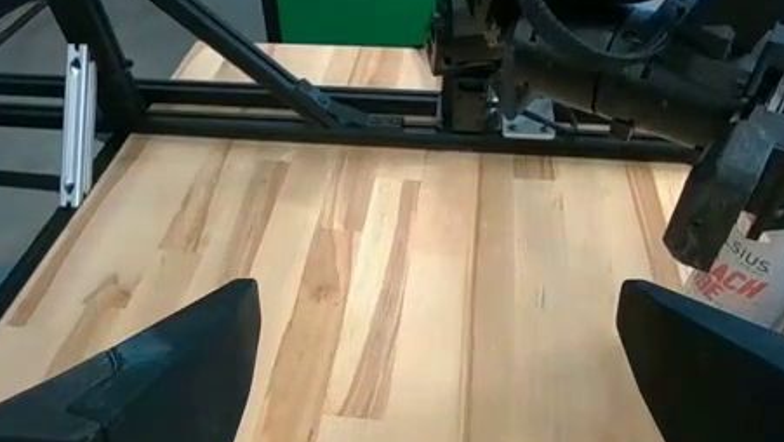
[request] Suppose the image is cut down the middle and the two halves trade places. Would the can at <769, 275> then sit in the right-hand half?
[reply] no
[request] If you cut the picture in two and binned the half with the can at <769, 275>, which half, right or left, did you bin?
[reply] right
